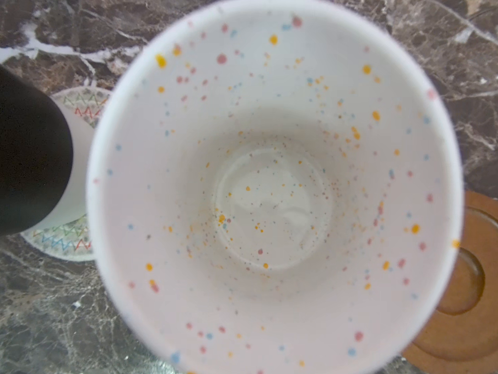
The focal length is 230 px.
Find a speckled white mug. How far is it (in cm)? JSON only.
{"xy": [276, 182], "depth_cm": 14.0}
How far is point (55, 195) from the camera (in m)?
0.114
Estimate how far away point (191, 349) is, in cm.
5.4
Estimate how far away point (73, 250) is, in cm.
14.6
